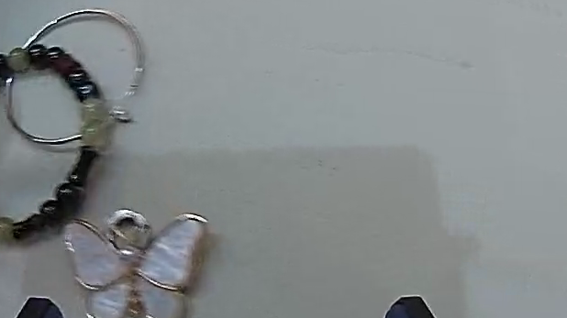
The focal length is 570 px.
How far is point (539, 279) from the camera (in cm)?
12.8
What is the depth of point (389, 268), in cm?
13.8
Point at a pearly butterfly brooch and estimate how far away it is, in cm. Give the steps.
Position in the image: (132, 270)
Opposite edges: (134, 317), (136, 213)
Apparent size = √((136 - 134)² + (317 - 213)²) = 104 px
True size ≈ 2.9 cm
Depth = focal length × true size / apparent size = 570 × 2.9 / 104 = 15.9 cm
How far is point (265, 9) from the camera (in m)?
0.17
